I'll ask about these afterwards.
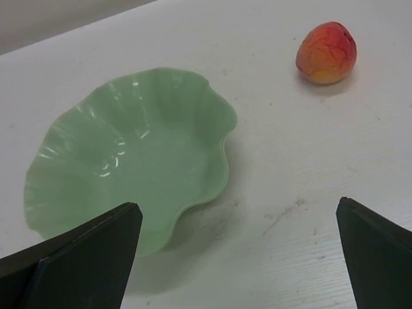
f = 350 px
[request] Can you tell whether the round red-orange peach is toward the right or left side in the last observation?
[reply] right
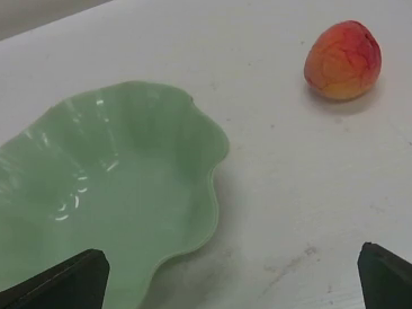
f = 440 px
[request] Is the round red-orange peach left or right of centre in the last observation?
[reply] right
